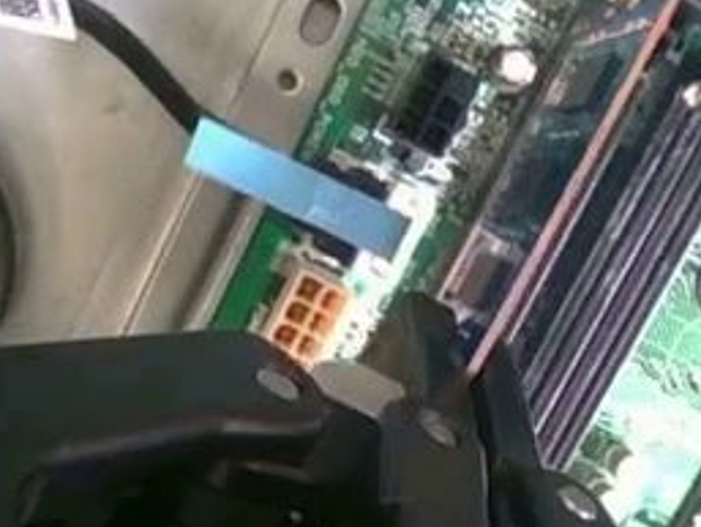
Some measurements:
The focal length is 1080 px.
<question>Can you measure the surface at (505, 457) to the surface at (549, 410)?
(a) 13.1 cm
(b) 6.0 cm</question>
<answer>b</answer>
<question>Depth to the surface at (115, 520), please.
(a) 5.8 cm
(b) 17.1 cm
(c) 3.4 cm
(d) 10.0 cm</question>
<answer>d</answer>
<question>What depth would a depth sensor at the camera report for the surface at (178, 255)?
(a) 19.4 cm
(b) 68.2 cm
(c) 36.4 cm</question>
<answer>a</answer>
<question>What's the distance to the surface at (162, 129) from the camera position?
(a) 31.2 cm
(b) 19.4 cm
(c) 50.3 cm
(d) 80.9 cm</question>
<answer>b</answer>
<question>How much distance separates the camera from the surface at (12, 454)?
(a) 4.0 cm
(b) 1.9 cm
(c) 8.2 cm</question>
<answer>c</answer>
